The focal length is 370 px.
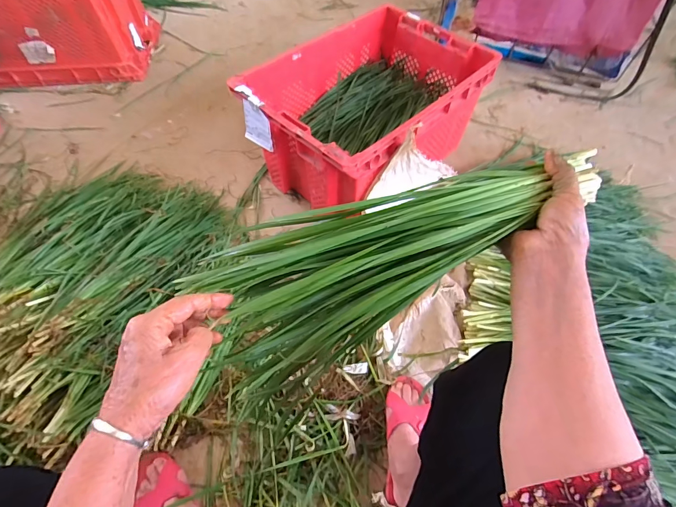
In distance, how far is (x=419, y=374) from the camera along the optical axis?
82.8 centimetres

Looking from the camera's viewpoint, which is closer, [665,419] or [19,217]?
[665,419]

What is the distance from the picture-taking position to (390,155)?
86.8 centimetres

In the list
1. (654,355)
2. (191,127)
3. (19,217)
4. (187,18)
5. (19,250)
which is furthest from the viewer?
(187,18)

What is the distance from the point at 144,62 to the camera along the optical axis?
4.927 feet

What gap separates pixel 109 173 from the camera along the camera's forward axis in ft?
3.79

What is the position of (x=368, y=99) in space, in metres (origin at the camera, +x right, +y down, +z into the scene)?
(0.093, -0.468, 1.130)

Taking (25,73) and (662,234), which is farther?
(25,73)

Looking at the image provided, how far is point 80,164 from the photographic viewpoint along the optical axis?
1197mm

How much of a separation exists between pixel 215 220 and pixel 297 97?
0.45 meters

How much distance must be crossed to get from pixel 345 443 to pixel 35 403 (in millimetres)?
598

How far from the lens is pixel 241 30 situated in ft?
5.62

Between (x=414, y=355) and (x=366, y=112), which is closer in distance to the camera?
(x=414, y=355)

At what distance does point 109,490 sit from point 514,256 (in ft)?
1.26

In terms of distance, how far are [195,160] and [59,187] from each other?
1.362 ft

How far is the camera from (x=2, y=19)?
127.1cm

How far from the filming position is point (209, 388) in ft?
2.61

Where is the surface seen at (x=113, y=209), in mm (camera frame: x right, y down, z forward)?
(-607, -120, 1003)

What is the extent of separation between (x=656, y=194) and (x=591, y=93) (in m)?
0.58

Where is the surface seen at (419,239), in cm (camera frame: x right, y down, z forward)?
(8.0, -1.3, 36.1)

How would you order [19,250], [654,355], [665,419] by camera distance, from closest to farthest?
[665,419]
[654,355]
[19,250]

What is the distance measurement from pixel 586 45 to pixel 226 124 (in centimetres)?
147.4

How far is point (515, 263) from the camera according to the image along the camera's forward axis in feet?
1.18
